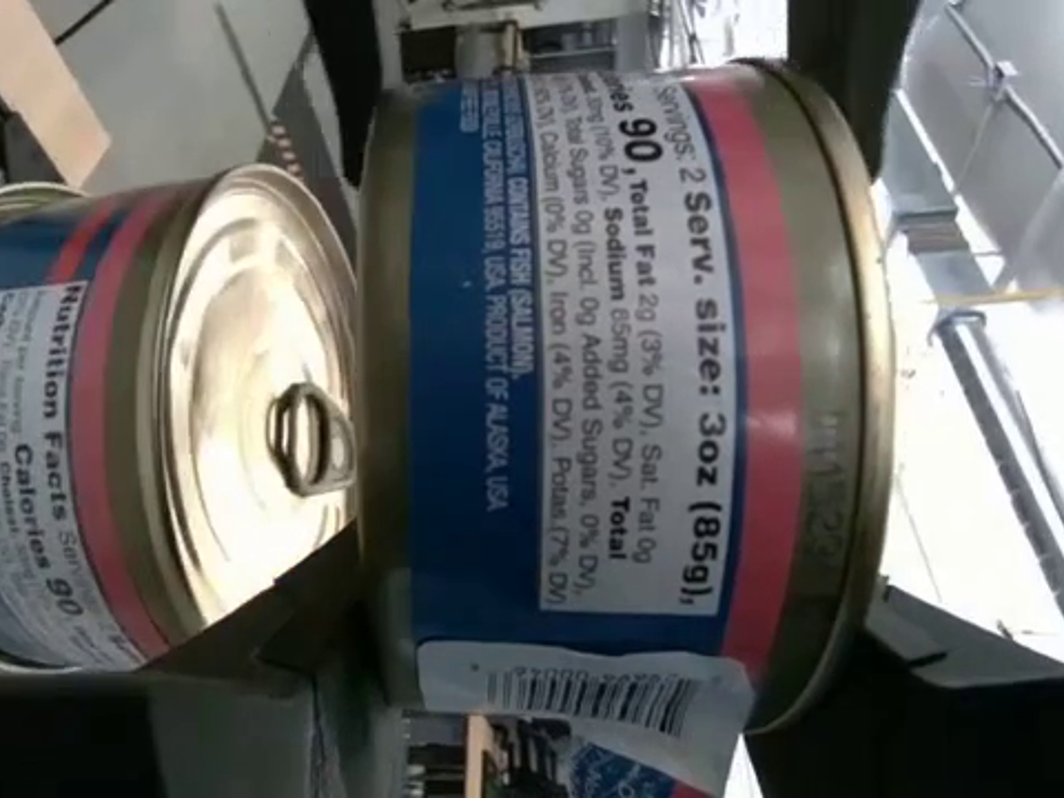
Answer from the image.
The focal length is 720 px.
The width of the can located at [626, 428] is five centimetres.
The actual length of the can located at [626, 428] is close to seven centimetres.
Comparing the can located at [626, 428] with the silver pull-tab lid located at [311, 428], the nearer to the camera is the can.
